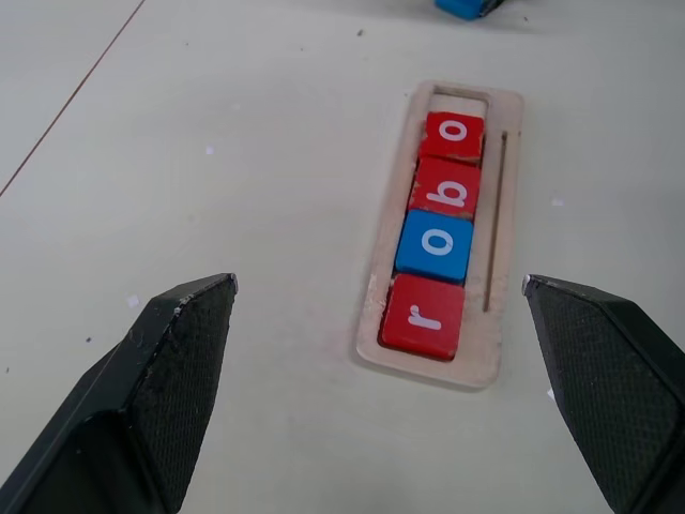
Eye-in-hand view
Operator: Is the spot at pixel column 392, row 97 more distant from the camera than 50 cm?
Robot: no
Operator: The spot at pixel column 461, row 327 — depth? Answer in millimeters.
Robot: I'd estimate 179 mm.
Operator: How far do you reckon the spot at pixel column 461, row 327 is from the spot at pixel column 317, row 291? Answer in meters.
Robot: Estimated: 0.065 m.
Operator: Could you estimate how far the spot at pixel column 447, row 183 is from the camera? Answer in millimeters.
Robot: 205 mm.
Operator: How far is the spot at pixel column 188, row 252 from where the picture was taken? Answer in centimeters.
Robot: Its depth is about 20.4 cm.
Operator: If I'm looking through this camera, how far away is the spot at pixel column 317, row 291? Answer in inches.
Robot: Approximately 7.6 in.
